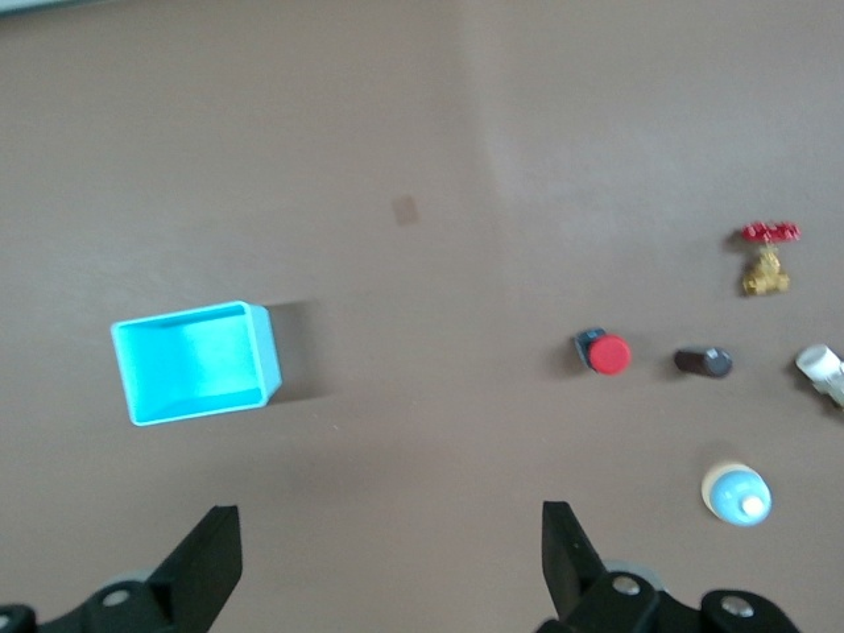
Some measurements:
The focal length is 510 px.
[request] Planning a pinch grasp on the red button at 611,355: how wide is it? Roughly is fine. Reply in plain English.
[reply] The breadth of the red button at 611,355 is about 4 cm.
